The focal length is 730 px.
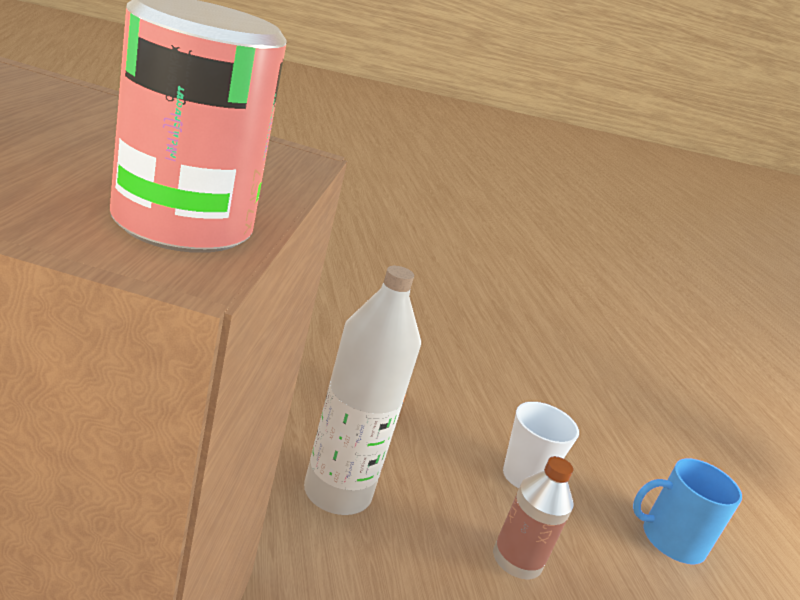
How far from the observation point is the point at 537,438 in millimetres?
958

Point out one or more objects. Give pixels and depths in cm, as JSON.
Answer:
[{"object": "cup", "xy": [533, 447], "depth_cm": 96.8}, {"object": "bottle", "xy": [535, 520], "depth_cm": 82.6}]

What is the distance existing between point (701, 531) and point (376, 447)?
1.456 ft

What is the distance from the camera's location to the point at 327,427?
2.761 ft

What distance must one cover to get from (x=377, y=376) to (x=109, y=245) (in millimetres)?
465

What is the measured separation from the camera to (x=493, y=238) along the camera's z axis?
186.8 cm

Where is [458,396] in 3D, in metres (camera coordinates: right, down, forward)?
(0.094, 0.156, 1.176)

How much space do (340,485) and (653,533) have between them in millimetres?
438

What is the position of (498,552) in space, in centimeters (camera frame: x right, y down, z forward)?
(11.8, 30.3, 87.5)

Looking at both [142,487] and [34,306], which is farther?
[142,487]

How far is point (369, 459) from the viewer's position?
33.35 inches

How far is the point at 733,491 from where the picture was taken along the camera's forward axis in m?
0.965

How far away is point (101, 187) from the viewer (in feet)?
1.341

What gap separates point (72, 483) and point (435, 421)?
0.765 metres

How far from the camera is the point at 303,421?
101.8cm

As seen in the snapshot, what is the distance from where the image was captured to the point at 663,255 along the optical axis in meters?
2.108

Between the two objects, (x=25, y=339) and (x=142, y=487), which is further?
(x=142, y=487)

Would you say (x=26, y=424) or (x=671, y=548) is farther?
(x=671, y=548)
